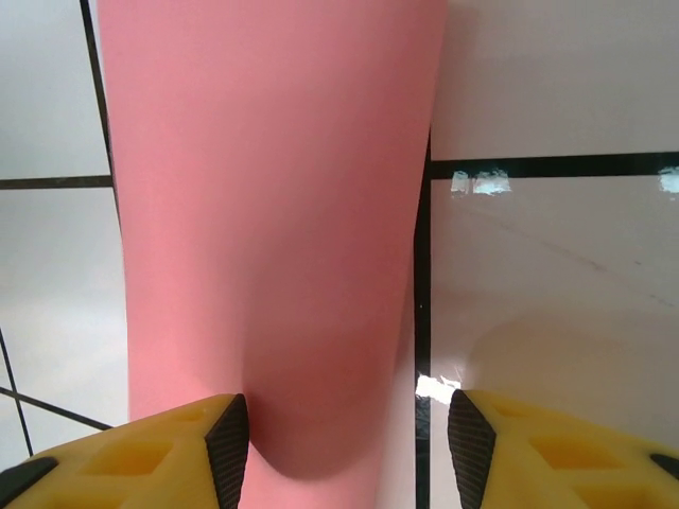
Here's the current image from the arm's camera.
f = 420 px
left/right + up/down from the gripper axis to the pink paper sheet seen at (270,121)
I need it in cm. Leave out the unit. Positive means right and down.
(-1.8, -5.8)
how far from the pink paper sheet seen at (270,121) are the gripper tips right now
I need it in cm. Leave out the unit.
6.7
